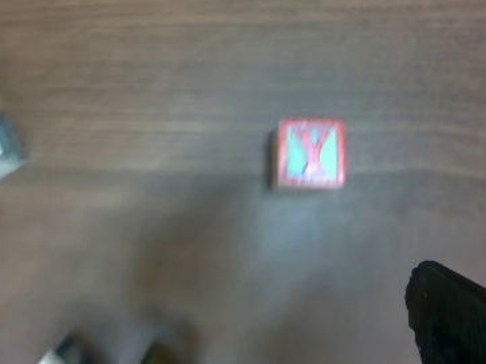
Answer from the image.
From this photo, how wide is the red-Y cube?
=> 3.1 cm
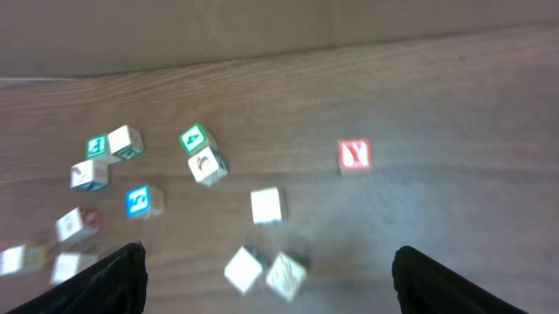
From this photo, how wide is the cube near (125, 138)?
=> 4.1 cm
